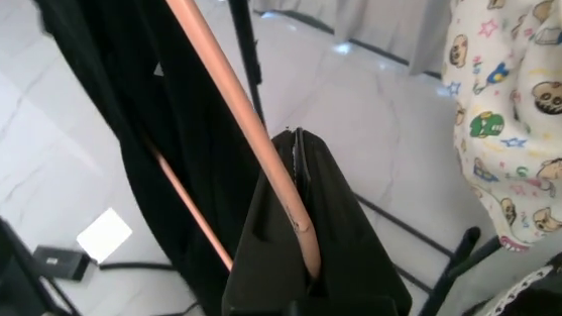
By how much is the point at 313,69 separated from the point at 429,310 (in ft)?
3.677

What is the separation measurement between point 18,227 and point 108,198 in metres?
0.375

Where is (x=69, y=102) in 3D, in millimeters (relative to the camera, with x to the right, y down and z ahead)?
(-1094, -286, 1624)

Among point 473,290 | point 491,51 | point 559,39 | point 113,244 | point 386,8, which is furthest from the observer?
point 386,8

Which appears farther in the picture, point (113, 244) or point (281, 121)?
point (281, 121)

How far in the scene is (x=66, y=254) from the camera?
46.10 inches

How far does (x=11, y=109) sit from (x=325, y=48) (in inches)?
66.19

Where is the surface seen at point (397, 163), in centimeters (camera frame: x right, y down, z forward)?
(45.2, 2.0, 129.6)

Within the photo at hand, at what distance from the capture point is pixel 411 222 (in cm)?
116.4

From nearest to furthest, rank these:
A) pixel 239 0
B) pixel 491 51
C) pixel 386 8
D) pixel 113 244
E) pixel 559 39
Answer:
pixel 559 39 < pixel 491 51 < pixel 239 0 < pixel 113 244 < pixel 386 8

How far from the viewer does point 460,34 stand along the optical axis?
55.6 cm

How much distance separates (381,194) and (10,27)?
2509 mm

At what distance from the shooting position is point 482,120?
525 mm

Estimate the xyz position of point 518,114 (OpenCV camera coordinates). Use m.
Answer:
(0.331, -0.061, 0.465)

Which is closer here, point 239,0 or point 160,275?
point 239,0

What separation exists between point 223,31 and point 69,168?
106.7cm

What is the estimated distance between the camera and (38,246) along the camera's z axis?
1.217 metres

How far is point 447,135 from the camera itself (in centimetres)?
133.3

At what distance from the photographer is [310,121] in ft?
4.739

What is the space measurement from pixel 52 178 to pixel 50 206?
14.2 cm

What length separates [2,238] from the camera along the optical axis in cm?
45.9

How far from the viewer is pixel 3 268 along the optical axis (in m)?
0.433

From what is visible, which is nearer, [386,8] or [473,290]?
[473,290]
